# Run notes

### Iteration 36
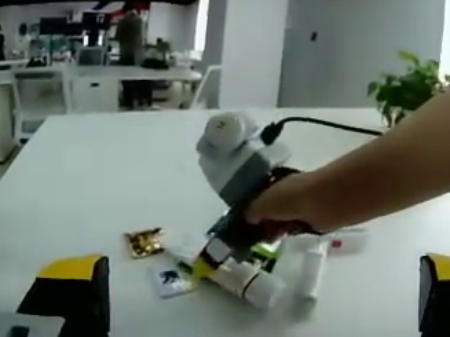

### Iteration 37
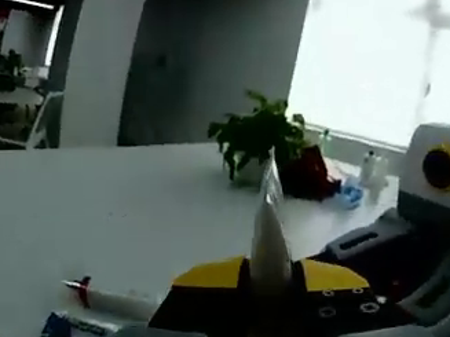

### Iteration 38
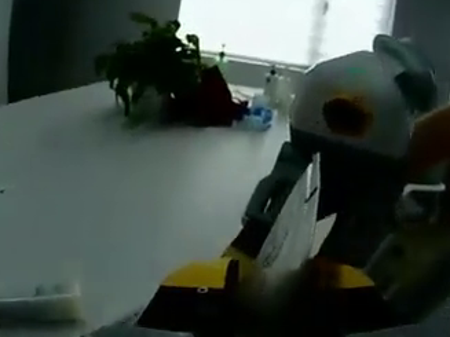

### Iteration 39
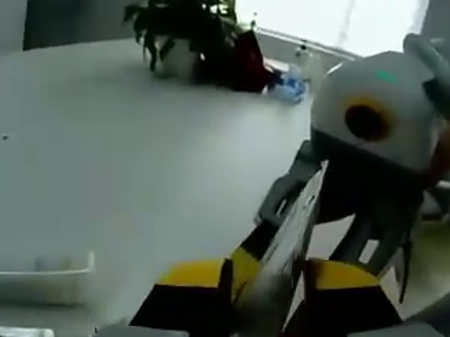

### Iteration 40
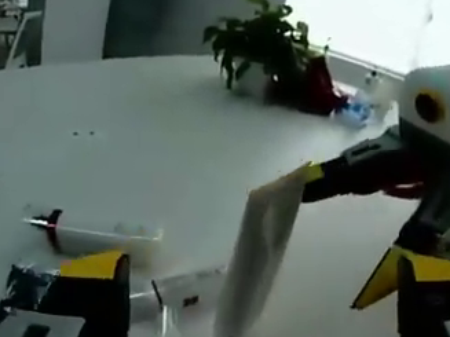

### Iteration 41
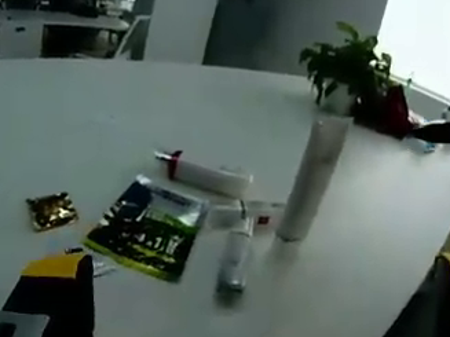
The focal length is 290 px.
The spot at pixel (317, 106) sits 108.5 centimeters from the camera.
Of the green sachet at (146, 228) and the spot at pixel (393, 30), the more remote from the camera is the spot at pixel (393, 30).
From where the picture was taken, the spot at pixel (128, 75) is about 91.4 centimeters away.
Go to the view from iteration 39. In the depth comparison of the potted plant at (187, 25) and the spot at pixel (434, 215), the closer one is the potted plant at (187, 25).
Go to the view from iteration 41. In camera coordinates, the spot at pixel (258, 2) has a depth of 313.1 centimeters.
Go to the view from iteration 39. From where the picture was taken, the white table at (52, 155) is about 38.2 centimeters away.
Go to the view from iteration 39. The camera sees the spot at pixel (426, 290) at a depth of 126.4 centimeters.
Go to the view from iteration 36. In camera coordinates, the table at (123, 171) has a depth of 64.6 centimeters.
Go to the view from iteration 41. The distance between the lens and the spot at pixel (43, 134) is 47.0 centimeters.
